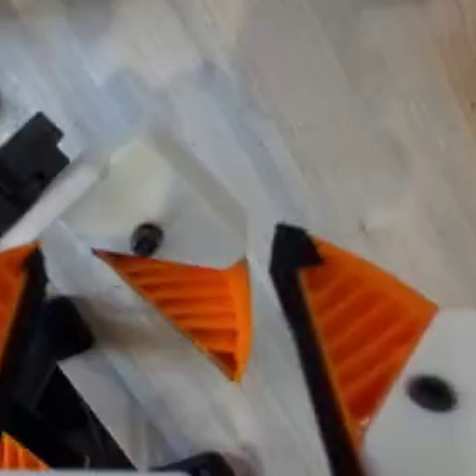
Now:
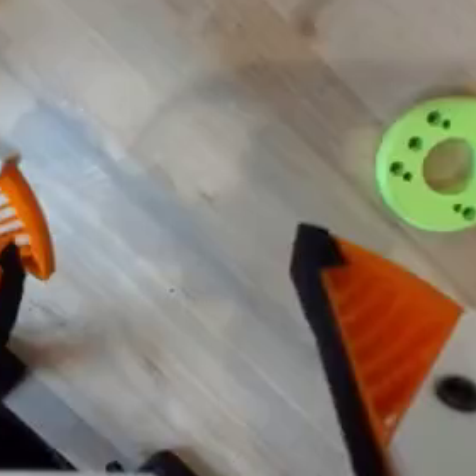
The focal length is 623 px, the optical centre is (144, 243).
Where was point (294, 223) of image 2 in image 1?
[453, 288]
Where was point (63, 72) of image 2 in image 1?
[251, 36]
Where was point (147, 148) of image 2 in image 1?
[318, 158]
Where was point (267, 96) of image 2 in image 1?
out of view
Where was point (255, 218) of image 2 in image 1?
[411, 270]
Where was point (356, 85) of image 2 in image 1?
out of view
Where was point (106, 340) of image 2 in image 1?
hidden
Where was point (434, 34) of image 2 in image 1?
out of view
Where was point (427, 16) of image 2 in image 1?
out of view
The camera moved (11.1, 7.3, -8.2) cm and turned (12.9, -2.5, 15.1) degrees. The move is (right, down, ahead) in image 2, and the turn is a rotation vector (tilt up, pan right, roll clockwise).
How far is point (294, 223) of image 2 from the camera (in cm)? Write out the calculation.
In image 1: (453, 288)
Lens distortion: small
Without the rotation = (453, 288) rotated by (-12.9, 2.5, -15.1) degrees = (517, 343)
Shift in x = 517 − 294 = 223 px
Pixels from centre = 517 − 144 = 373 px
Depth = (focal length × move right − pixels from centre × move ahead) ÷ shift = (623 × 11.1 − 373 × (-8.2)) ÷ 223 = (6915.3 − (-3058.6)) ÷ 223 = 9973.9 ÷ 223 = 44.7 cm
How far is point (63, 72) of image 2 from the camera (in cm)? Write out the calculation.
In image 1: (251, 36)
Lens distortion: small
Without the rotation = (251, 36) rotated by (-12.9, 2.5, -15.1) degrees = (235, 158)
Shift in x = 235 − 63 = 172 px
Pixels from centre = 235 − 144 = 91 px
Depth = (focal length × move right − pixels from centre × move ahead) ÷ shift = (623 × 11.1 − 91 × (-8.2)) ÷ 172 = (6915.3 − (-746.2)) ÷ 172 = 7661.5 ÷ 172 = 44.5 cm
